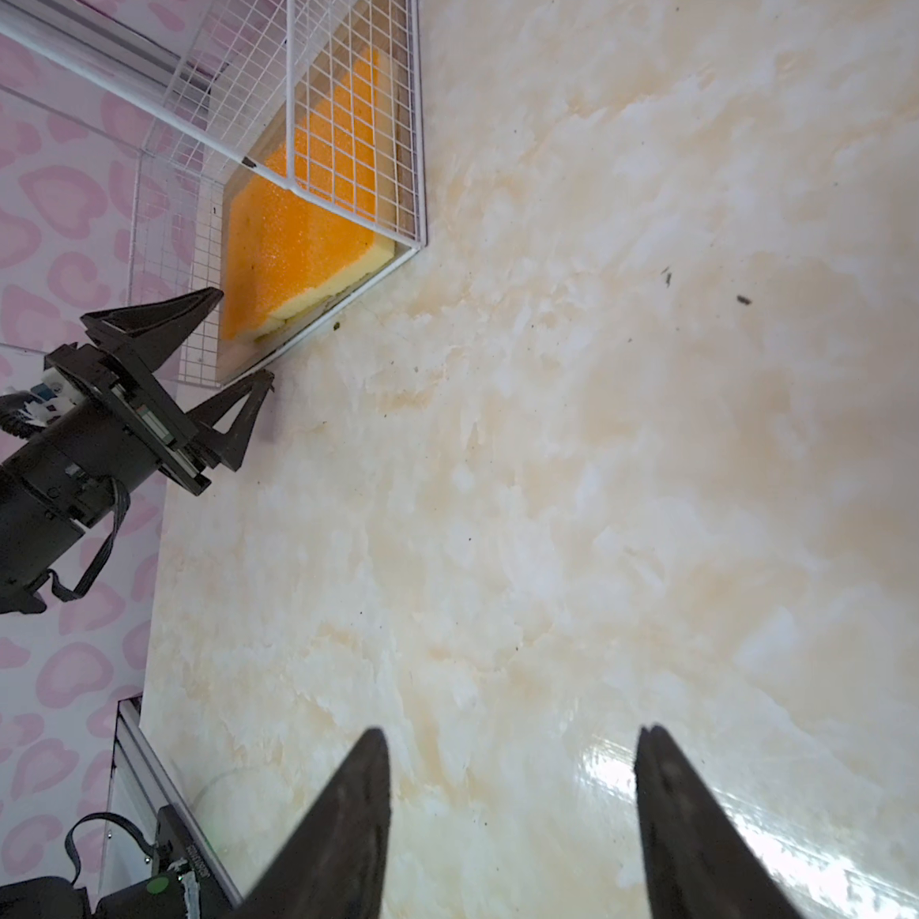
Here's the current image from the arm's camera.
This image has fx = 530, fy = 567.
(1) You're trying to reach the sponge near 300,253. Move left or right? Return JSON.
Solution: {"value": "left"}
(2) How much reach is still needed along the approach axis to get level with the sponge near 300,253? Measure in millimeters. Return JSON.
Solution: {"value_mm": 304}
